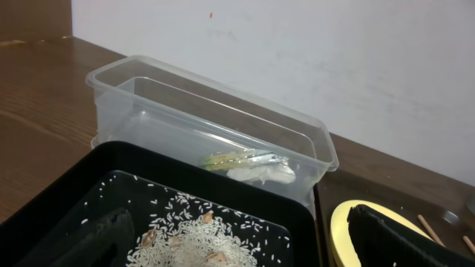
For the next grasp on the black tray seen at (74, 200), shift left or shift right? Looks like left.
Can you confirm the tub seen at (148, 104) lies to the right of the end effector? no
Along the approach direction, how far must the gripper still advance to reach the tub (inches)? About 7.2 inches along the axis.
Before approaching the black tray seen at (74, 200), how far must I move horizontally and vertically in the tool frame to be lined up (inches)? Shift 6.6 inches left and 3.8 inches down.
